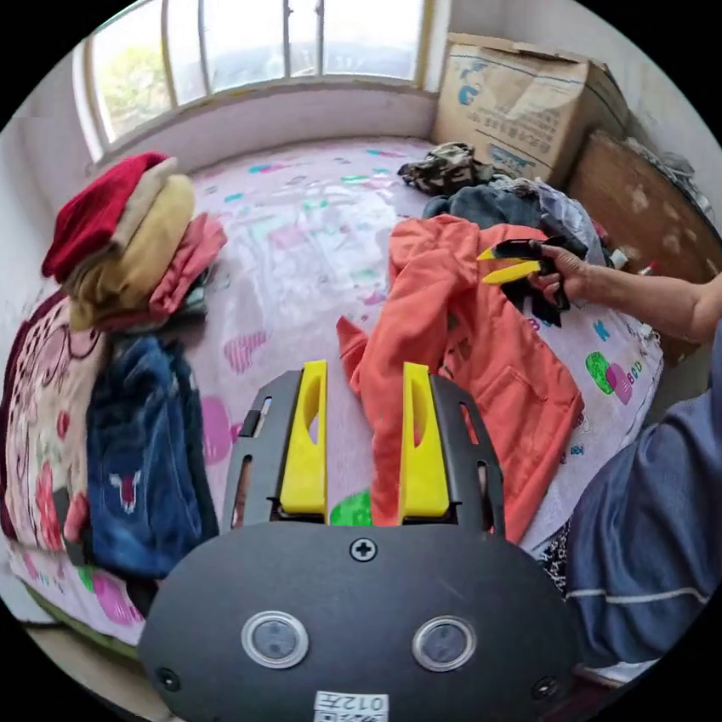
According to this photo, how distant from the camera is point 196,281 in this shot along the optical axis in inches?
18.83

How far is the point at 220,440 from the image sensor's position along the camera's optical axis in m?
0.380

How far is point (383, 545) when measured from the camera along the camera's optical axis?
47 mm

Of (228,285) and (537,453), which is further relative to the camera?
(228,285)

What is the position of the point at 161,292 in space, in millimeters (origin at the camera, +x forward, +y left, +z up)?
(390, 422, 151)

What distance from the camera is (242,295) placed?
544 mm

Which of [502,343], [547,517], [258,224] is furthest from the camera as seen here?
[258,224]

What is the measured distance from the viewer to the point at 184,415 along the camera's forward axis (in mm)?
380

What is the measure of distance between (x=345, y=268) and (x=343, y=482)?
0.501 m

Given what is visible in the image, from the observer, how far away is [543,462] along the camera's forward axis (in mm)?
361

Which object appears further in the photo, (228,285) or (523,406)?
(228,285)

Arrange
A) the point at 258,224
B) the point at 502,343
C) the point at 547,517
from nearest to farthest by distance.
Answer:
the point at 547,517
the point at 502,343
the point at 258,224

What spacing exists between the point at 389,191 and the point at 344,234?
1.331 feet

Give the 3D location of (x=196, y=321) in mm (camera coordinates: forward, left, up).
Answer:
(504, 406, 102)

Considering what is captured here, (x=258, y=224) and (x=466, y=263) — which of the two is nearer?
(x=466, y=263)

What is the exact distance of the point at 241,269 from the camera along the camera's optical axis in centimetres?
59.2

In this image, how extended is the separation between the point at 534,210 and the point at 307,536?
41.08 inches

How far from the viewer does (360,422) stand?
40.9 cm

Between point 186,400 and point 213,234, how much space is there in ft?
1.513

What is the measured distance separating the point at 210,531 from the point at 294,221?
85.9 cm

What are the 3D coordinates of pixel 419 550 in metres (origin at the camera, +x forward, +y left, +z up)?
(0.045, -0.014, -0.045)

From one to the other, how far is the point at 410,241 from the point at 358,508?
60.8 centimetres

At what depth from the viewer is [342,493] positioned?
351 millimetres
